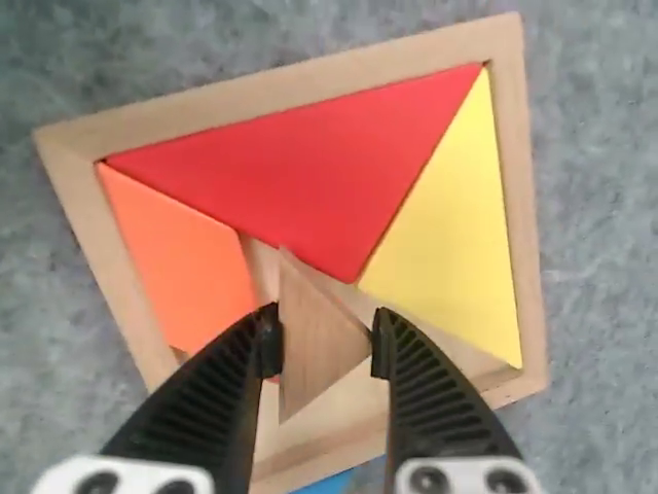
Not the pixel distance, the real one: how far is the spot at pixel (176,373) from the spot at pixel (601,457)?
Answer: 20.2 centimetres
Please compare the spot at pixel (80,197) and the spot at pixel (461,258) and say which is nearer to the camera.
Answer: the spot at pixel (80,197)
How far back from the lens is the spot at pixel (601,457)?
Answer: 20.8 centimetres
Camera-to-spot at pixel (53,168) range?
Answer: 11.1 centimetres
Camera distance of the spot at pixel (176,373)?
Answer: 9.6 centimetres
Is it the spot at pixel (144,163) or the spot at pixel (265,431) that's closer to the camera?
Answer: the spot at pixel (144,163)
